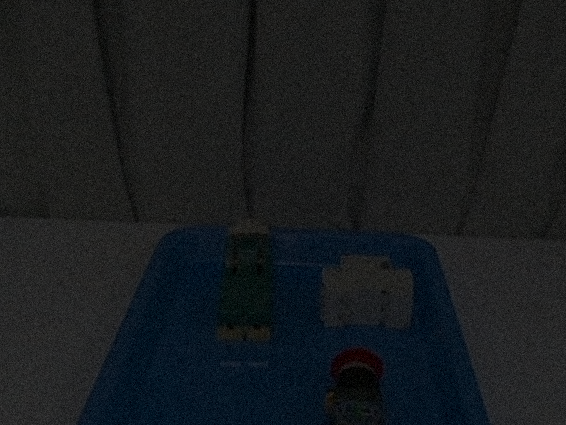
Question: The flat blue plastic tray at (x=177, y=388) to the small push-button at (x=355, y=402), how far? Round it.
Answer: 15 cm

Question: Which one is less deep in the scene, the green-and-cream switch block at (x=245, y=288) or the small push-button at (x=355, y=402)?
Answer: the small push-button

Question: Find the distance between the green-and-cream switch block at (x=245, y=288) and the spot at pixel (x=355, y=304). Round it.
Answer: 9 cm

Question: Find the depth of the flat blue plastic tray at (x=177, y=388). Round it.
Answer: 52 cm

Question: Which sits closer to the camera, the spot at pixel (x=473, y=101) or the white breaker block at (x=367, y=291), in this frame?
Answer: the white breaker block at (x=367, y=291)

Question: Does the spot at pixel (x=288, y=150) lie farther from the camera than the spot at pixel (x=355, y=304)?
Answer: yes

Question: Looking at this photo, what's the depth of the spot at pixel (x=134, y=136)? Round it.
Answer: 72 cm

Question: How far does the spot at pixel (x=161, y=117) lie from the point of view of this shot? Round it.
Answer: 71 cm

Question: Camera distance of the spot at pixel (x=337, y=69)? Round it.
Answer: 67 cm

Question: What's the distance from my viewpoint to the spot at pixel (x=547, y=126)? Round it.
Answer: 69 cm

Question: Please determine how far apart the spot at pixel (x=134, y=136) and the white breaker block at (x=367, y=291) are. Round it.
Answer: 30 cm

